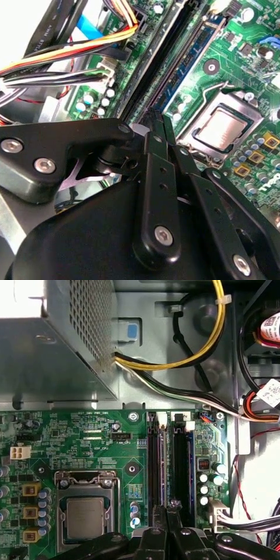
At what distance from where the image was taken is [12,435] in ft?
0.661

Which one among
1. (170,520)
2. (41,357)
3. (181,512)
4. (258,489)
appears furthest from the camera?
(258,489)

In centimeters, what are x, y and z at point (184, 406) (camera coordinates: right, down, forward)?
(3.9, -1.2, 20.5)

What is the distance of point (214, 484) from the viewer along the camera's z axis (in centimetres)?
18.9

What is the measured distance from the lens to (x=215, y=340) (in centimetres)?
14.8

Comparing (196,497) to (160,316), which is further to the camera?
(160,316)

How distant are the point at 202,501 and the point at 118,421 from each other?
0.308ft

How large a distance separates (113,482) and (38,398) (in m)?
0.091

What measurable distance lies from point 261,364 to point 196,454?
9.9 centimetres

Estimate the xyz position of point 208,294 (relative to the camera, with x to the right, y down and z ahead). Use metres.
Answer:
(0.062, -0.114, 0.213)

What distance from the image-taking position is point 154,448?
0.195m

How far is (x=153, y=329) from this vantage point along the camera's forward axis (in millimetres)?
214

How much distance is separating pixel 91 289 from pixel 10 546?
202 mm

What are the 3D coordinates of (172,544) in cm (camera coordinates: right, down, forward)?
(1.4, 5.4, 10.1)

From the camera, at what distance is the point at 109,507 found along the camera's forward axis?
0.627 ft

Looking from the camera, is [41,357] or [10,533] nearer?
[41,357]

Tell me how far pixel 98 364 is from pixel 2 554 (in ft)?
0.592

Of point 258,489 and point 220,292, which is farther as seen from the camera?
point 258,489

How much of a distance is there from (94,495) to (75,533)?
0.033 m

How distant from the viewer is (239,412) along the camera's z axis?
0.185m

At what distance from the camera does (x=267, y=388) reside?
0.412 feet

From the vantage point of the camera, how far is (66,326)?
0.075m

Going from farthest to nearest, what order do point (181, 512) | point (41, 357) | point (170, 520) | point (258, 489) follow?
point (258, 489) > point (181, 512) > point (170, 520) > point (41, 357)
